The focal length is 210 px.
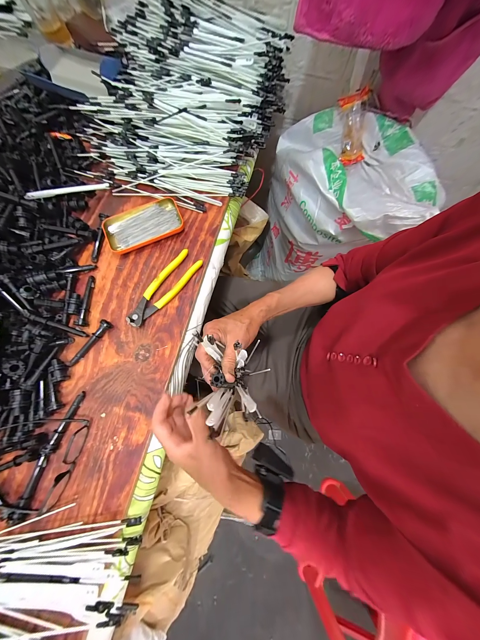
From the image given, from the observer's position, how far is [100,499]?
12.74 inches

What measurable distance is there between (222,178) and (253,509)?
1.850 feet

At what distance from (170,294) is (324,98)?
775 mm

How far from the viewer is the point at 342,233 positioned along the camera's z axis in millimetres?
551

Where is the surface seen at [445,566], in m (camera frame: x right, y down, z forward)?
(0.143, 0.172, 0.146)

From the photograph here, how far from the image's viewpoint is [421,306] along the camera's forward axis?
207mm

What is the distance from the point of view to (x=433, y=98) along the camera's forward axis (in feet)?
1.57

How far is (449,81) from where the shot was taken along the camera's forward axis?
44.1 centimetres

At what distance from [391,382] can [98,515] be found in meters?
0.45

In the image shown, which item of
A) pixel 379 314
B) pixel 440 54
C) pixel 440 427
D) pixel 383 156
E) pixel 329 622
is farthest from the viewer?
pixel 329 622

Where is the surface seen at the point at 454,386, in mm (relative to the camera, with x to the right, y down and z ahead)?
(167, 51, 164)

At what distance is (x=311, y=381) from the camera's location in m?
0.40

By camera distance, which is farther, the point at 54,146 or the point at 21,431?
the point at 54,146

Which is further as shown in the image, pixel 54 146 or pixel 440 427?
pixel 54 146

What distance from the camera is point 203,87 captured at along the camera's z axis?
406 millimetres

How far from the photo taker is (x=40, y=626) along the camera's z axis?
0.987ft

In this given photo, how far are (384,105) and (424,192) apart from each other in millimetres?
245

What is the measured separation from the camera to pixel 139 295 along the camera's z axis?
39.0 cm

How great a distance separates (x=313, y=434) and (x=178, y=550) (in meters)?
0.52

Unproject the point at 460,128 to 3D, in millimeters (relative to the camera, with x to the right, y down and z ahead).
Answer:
(654, -566, 625)

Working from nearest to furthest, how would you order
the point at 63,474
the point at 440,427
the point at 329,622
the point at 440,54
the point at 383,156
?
the point at 440,427, the point at 63,474, the point at 440,54, the point at 383,156, the point at 329,622

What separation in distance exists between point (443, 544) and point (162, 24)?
863 millimetres

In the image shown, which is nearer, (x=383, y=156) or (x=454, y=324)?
(x=454, y=324)
